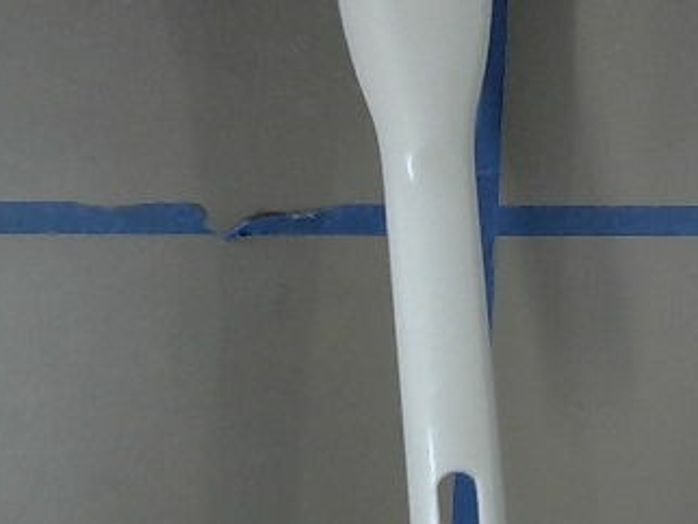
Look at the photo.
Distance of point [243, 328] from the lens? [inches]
12.3 in
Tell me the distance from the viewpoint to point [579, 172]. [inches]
11.7 in
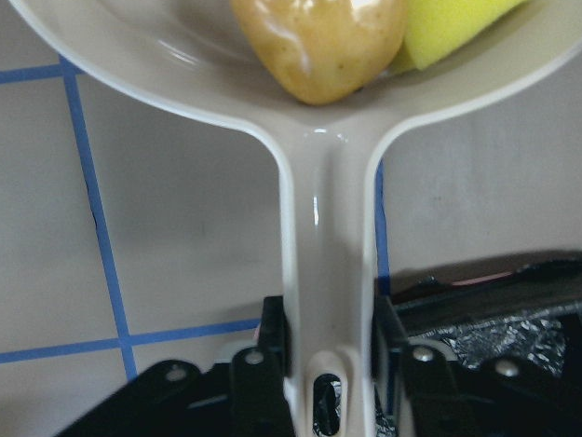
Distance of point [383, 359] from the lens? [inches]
5.2 in
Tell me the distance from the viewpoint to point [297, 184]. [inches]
5.8 in
